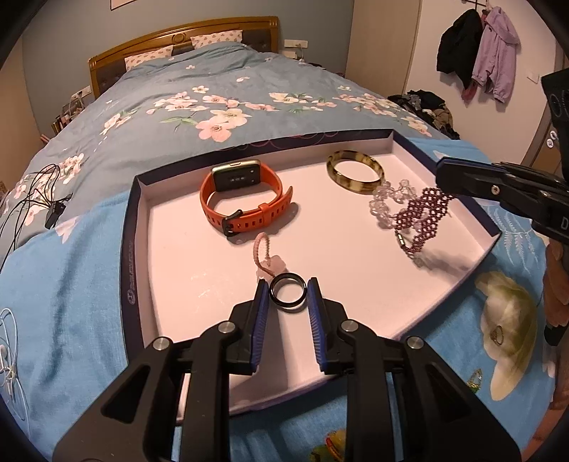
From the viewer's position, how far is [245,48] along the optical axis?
126.9cm

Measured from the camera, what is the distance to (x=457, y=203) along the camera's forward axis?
0.18m

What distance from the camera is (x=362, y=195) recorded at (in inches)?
7.60

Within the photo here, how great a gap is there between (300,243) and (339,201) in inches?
2.26

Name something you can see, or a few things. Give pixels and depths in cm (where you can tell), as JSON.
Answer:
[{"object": "small black ring", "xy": [287, 293]}, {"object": "white tray", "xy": [356, 284], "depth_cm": 13.8}]

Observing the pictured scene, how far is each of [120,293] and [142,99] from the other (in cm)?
76.0

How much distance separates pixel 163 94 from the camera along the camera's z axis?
1.763ft

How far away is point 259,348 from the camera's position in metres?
0.08

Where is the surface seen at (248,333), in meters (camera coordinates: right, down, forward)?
(-0.015, 0.040, 0.077)

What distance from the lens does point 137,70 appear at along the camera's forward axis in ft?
3.37

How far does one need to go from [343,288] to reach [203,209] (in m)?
0.12

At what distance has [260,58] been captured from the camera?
4.079 ft

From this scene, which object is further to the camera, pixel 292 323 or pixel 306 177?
pixel 306 177

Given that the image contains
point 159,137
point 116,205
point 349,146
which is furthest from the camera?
point 159,137

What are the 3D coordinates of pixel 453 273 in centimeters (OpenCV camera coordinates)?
(14.1, 3.8, 14.3)

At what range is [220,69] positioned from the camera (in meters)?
1.04

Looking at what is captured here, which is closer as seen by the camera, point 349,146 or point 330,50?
point 349,146

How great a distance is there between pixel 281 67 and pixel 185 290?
132.5 centimetres
